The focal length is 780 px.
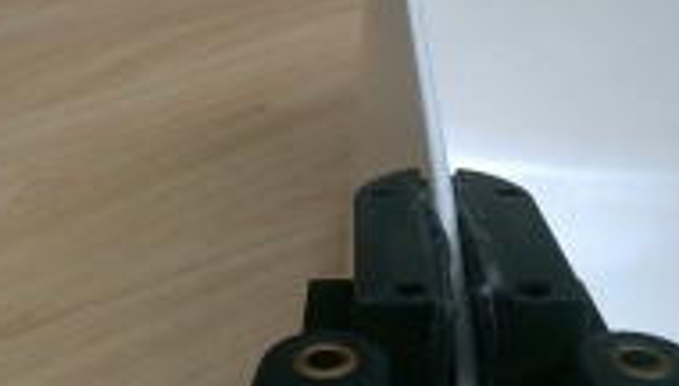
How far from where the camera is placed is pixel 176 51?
37.5cm

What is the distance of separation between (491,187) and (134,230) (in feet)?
0.69

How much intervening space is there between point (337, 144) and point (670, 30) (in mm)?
138

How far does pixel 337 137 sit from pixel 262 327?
0.11 meters

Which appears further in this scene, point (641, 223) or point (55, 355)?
point (641, 223)

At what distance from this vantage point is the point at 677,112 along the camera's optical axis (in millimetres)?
294

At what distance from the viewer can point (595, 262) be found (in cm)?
27.6

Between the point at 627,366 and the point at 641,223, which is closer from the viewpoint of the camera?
the point at 627,366

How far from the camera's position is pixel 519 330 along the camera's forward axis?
0.07 meters

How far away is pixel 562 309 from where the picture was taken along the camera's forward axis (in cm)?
7.5

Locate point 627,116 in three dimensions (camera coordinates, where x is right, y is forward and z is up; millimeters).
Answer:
(111, 296, 30)

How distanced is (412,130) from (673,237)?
199 millimetres

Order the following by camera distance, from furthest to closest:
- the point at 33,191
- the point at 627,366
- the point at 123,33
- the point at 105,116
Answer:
the point at 123,33, the point at 105,116, the point at 33,191, the point at 627,366

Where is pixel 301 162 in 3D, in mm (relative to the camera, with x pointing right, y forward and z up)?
(-15, 322, 12)

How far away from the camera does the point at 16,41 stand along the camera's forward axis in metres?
0.37

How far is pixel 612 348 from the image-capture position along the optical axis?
0.07m

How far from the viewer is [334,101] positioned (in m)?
0.35

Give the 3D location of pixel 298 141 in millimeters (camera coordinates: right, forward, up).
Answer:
(-17, 333, 22)

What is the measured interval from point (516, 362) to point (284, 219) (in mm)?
224

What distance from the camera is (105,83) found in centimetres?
35.2

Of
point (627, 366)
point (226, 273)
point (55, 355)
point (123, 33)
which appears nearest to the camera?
point (627, 366)

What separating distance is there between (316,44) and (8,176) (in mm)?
159

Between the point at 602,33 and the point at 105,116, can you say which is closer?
the point at 602,33
